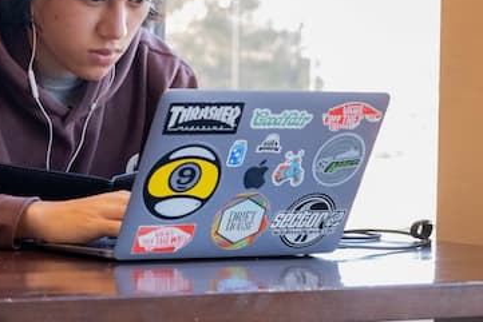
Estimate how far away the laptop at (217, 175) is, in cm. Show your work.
Edges: (46, 245), (338, 243)
Actual span ≈ 33.2 cm
Apparent span = √((338 - 46)² + (245 - 243)²) = 292 px
Focal length ≈ 2430 px
Depth = focal length · actual span / apparent span = 2430 · 33.2 / 292 = 276.3 cm
